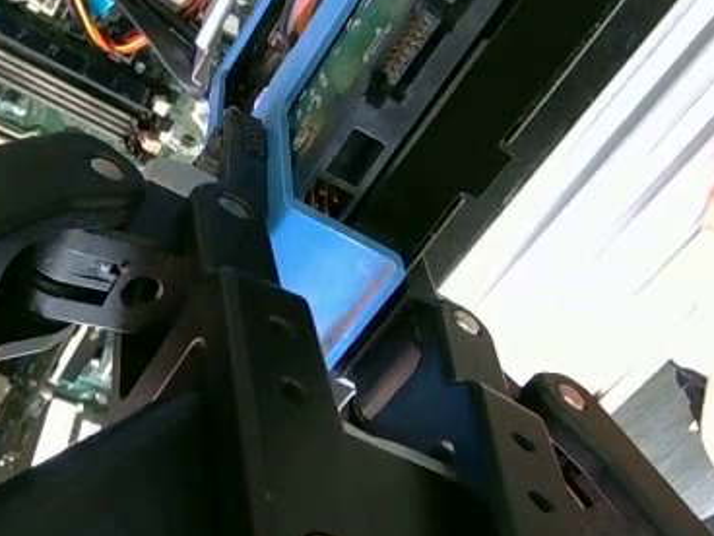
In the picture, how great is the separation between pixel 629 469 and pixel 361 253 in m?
0.052

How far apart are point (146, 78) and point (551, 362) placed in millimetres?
312

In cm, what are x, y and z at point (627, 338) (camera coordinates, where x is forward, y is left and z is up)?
(51.1, -16.8, -4.4)

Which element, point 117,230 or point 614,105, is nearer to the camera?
point 117,230

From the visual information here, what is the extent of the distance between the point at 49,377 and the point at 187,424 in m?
0.322

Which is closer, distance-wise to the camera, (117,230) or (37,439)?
(117,230)

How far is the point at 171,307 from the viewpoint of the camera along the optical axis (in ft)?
0.371

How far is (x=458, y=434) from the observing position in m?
0.103

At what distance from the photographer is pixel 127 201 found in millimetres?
110

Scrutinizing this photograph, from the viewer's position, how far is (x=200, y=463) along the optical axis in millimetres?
77

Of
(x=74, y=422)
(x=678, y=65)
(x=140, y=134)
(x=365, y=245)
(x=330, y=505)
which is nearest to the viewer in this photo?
(x=330, y=505)

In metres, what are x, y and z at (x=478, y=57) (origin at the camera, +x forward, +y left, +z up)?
(0.138, -0.021, 0.037)

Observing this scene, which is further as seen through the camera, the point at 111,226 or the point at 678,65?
the point at 678,65

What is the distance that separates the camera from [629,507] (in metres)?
0.109

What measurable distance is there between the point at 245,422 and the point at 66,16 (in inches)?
12.31

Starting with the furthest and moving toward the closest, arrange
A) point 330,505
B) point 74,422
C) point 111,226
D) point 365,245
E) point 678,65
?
point 74,422
point 678,65
point 365,245
point 111,226
point 330,505

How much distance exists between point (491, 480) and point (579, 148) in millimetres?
369

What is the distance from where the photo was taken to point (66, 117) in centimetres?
36.6

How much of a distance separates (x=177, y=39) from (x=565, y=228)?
0.858 feet

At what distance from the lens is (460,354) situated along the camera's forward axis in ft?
0.395

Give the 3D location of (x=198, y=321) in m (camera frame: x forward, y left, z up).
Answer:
(0.094, 0.020, -0.007)

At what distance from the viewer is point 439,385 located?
0.378 ft

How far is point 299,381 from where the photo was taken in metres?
0.086
